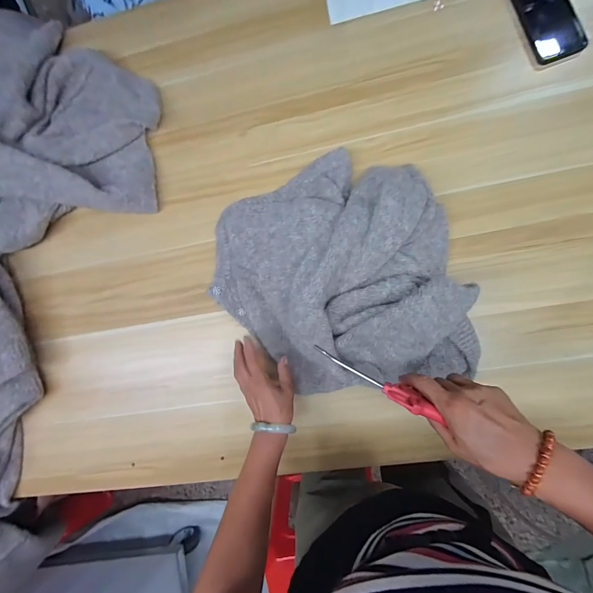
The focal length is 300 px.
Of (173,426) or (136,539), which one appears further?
(136,539)

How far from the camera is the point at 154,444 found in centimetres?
59.8

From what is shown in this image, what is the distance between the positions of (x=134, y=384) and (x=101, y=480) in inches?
6.81

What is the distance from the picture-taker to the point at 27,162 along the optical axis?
0.539 meters

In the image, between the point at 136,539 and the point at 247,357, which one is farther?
the point at 136,539

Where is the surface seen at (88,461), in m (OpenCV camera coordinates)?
(-0.384, 0.303, 0.560)

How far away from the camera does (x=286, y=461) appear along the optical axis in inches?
21.33

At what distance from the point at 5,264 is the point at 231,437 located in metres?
0.605

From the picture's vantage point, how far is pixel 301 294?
18.18 inches

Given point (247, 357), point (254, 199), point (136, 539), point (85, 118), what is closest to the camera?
point (247, 357)

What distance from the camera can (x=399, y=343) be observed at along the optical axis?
444 mm

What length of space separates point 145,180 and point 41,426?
52.9 cm

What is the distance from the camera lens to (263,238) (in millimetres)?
538

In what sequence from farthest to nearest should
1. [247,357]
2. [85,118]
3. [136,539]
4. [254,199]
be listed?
[136,539]
[85,118]
[254,199]
[247,357]

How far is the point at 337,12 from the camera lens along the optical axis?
22.70 inches

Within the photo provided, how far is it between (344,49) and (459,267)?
1.606 feet

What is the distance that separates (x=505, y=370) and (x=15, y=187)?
1015 millimetres

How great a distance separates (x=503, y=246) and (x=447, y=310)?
8.01 inches

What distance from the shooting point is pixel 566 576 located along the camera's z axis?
1.061 metres

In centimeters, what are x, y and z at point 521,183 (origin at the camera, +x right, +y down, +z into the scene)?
(38.5, -19.4, 52.0)

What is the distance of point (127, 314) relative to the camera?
630 mm

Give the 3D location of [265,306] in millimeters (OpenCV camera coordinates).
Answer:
(-57, 17, 552)

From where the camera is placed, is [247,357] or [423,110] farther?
[423,110]
